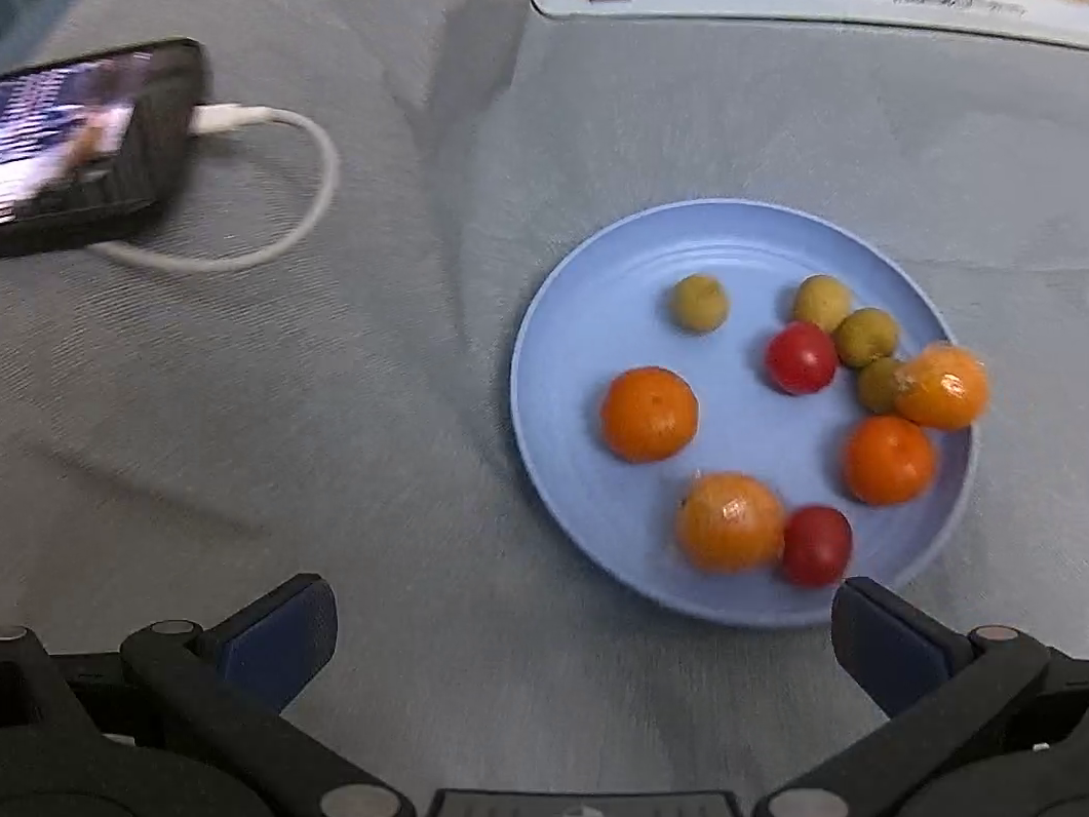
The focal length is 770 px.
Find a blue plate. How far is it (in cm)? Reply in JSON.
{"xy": [595, 321], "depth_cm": 33.4}
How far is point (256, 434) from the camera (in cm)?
21.1
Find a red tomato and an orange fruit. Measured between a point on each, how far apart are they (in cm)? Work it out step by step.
Red tomato: at (801, 358), depth ≈ 31.5 cm
Orange fruit: at (647, 414), depth ≈ 29.4 cm
Offset across the image ≈ 7.1 cm
Depth offset = 31.5 − 29.4 = 2.1 cm
Distance = √(offset across the image² + depth offset²) = √(7.1² + 2.1²) = 7.4 cm
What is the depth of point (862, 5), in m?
0.467
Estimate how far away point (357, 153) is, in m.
0.267
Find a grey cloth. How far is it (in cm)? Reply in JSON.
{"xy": [76, 446], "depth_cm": 17.0}
